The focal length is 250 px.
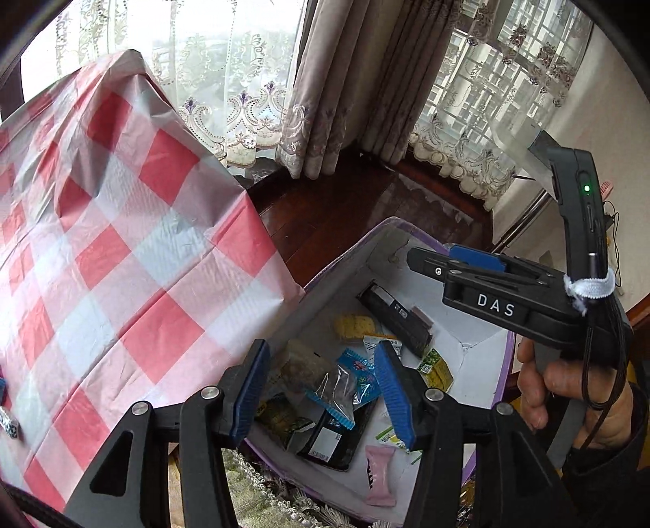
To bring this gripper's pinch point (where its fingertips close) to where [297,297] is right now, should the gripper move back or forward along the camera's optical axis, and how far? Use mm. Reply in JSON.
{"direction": "forward", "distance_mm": 74}

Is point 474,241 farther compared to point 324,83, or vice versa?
point 474,241

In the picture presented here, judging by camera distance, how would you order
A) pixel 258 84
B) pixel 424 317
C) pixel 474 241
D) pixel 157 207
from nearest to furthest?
pixel 157 207
pixel 424 317
pixel 258 84
pixel 474 241

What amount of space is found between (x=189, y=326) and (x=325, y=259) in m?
0.925

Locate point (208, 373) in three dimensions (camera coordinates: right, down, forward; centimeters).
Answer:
(-7.6, 6.3, 15.0)

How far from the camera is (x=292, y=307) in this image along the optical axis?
20.3 cm

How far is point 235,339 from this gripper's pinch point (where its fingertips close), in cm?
7.1

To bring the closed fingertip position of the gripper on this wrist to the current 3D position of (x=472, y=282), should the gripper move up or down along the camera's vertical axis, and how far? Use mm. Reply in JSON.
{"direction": "up", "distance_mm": 34}

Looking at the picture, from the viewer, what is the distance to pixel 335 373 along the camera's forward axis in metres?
0.276

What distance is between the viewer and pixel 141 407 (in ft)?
0.200

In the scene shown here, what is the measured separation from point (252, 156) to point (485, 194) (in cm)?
145.6

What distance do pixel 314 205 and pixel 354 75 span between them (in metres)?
0.677

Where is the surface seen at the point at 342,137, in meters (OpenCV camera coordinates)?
(0.100, -0.654, 1.008)

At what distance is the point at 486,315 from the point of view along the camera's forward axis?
0.381ft

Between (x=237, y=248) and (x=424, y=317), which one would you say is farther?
(x=424, y=317)

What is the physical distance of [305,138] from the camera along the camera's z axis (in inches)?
36.58

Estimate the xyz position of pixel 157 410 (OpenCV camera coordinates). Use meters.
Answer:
(-0.058, 0.046, 0.066)

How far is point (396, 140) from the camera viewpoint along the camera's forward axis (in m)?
1.311

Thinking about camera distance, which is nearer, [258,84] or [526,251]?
[258,84]

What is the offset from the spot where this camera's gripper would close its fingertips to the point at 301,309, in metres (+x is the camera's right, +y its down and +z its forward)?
(-0.021, -0.003, 0.146)

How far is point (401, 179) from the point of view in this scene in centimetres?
162.7

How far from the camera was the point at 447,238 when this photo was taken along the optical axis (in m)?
1.424

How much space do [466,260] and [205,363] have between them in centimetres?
23.0

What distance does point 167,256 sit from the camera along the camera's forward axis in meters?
0.188

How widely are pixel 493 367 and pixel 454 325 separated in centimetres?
11.3

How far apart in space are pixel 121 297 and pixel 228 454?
0.490ft

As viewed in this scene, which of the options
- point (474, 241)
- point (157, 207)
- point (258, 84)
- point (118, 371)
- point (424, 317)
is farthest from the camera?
point (474, 241)
